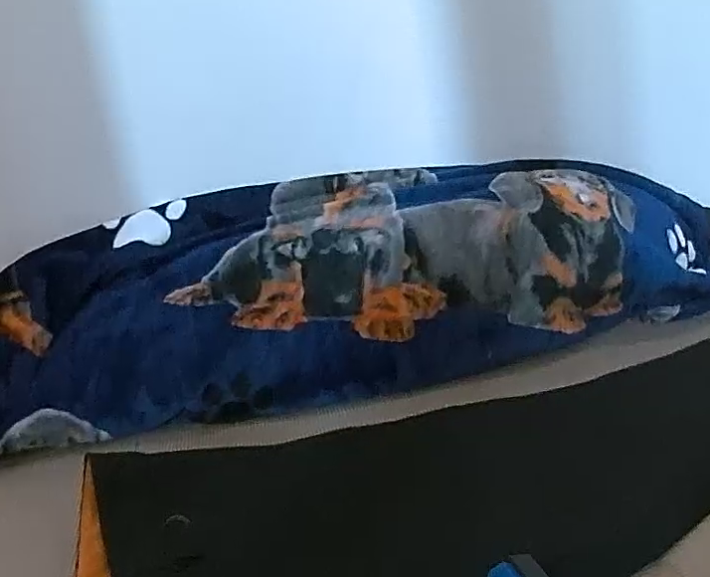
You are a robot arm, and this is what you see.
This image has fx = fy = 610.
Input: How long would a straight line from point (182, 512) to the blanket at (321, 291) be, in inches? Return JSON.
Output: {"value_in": 8.6}
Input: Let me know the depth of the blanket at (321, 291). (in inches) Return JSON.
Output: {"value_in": 20.2}
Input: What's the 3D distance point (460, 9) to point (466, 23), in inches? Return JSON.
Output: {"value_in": 0.6}
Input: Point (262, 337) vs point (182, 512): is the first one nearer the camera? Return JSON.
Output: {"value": false}
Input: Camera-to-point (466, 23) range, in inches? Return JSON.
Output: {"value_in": 23.9}
